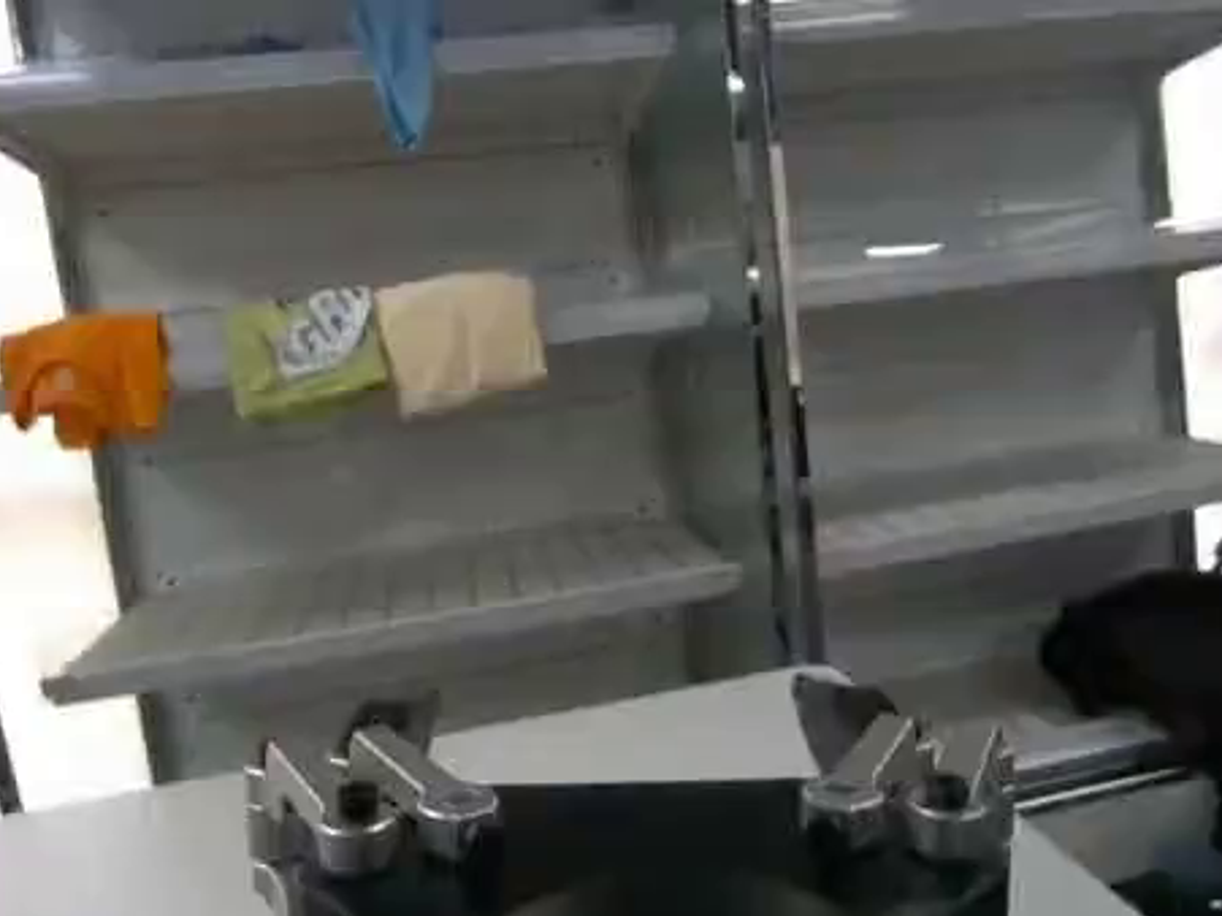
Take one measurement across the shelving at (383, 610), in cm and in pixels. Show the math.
True size: about 87.4 cm
Edges: (86, 655), (720, 559)
Size in pixels = sqrt((720 - 86)^2 + (655 - 559)^2) = 641 px
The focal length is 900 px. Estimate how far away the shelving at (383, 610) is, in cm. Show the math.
Distance from the camera = focal length * true size / size in pixels = 900 * 87.4 / 641 = 122.7 cm
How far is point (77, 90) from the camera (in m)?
1.067
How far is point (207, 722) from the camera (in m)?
1.492
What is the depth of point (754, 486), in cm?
115.8
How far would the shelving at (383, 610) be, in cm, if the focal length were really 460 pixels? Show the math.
Distance from the camera = focal length * true size / size in pixels = 460 * 87.4 / 641 = 62.7 cm
